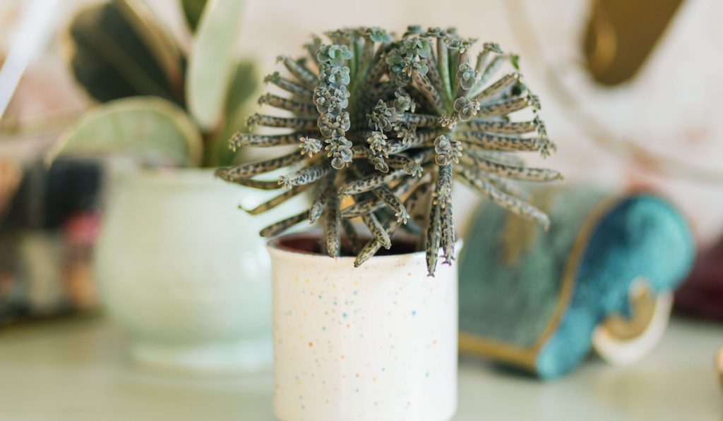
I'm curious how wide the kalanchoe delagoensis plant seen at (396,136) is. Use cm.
roughly 17.8cm

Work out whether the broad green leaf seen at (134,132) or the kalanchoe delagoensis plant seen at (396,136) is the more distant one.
the broad green leaf

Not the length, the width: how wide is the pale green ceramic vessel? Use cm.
roughly 15.2cm

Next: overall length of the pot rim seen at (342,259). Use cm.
roughly 10.6cm

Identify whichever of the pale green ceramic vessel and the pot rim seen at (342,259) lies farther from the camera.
the pale green ceramic vessel

